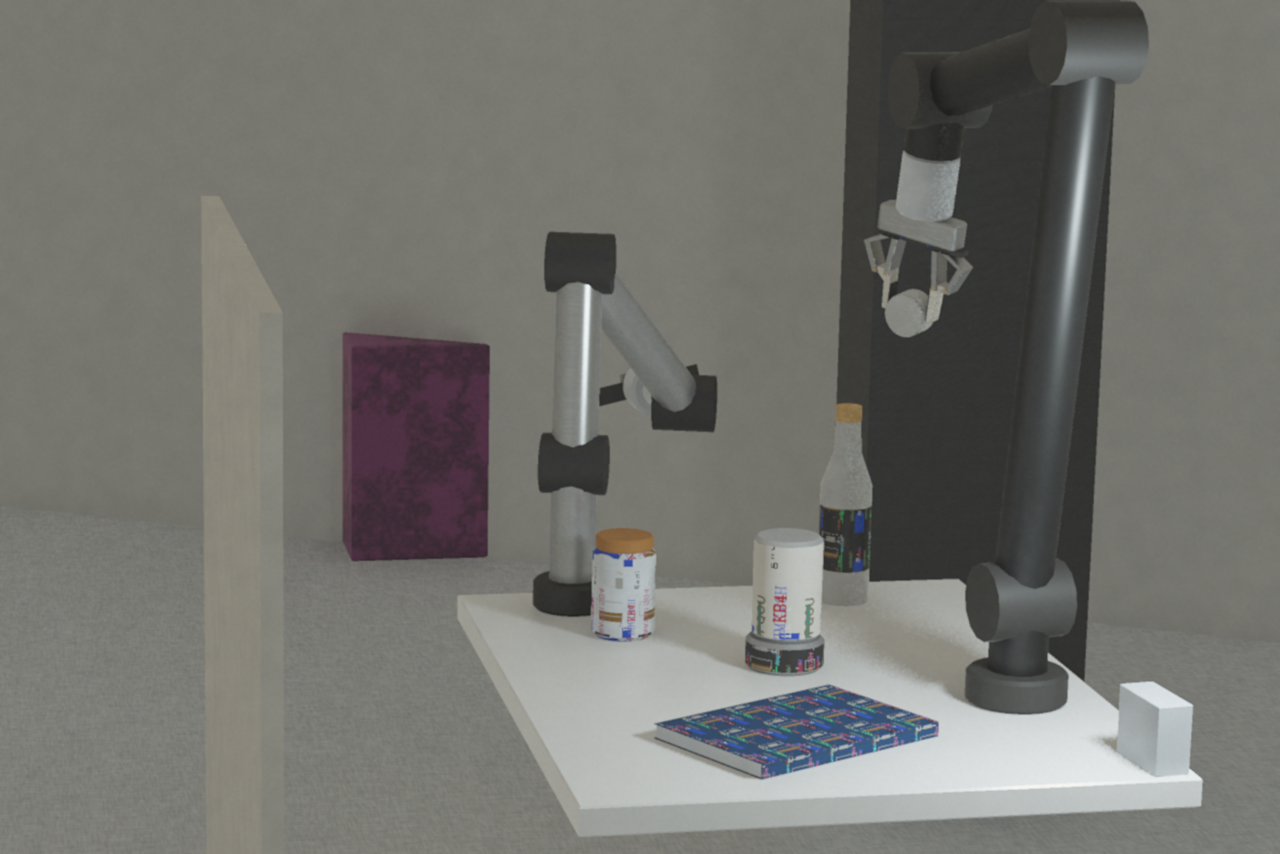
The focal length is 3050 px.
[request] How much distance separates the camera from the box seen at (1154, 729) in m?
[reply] Around 2.9 m
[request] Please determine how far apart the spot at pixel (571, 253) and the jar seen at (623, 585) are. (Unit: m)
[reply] Around 0.4 m
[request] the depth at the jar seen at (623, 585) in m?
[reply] Around 3.3 m
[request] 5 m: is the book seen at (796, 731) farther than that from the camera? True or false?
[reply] False
